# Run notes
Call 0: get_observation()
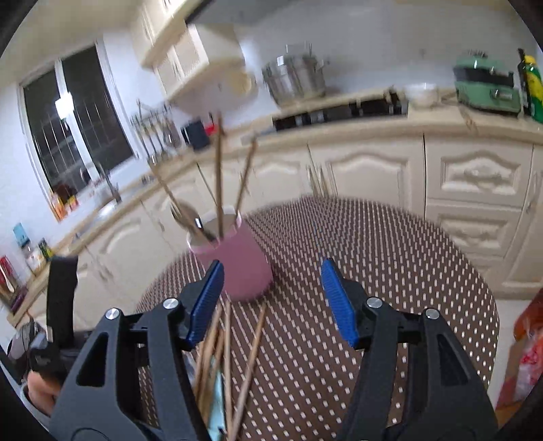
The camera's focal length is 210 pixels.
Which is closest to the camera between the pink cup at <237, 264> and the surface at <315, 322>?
The surface at <315, 322>.
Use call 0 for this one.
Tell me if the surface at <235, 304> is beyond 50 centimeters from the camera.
No.
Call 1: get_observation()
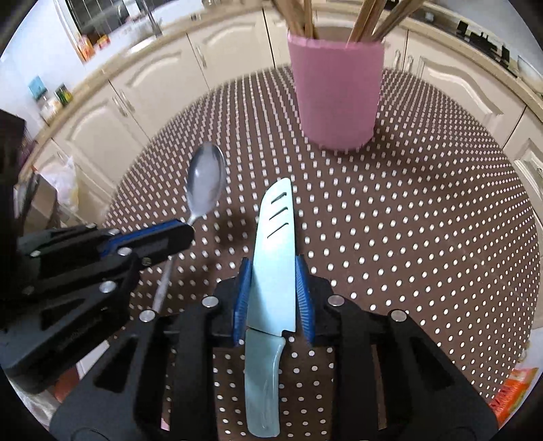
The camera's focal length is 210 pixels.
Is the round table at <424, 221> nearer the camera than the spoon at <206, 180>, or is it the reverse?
The spoon.
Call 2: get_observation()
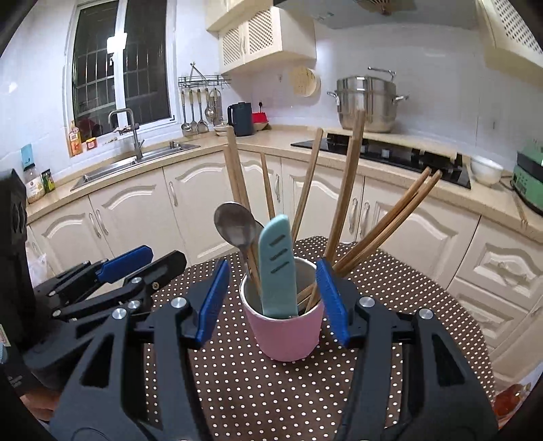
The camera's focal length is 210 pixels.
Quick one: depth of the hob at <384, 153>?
63.9 centimeters.
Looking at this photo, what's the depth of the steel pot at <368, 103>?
71.5 centimeters.
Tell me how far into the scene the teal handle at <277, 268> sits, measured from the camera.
13.3 centimeters.
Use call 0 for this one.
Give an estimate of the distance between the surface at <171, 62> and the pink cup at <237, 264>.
169.1 centimeters.
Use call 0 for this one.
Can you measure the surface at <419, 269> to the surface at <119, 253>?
124.6 centimeters.
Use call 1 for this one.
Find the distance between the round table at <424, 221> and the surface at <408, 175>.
4.8 centimeters.
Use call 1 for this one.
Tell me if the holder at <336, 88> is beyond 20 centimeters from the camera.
No.
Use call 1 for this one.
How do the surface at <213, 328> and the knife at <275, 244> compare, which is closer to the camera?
The surface at <213, 328>.
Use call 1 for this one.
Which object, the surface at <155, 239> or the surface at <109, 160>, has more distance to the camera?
The surface at <109, 160>.
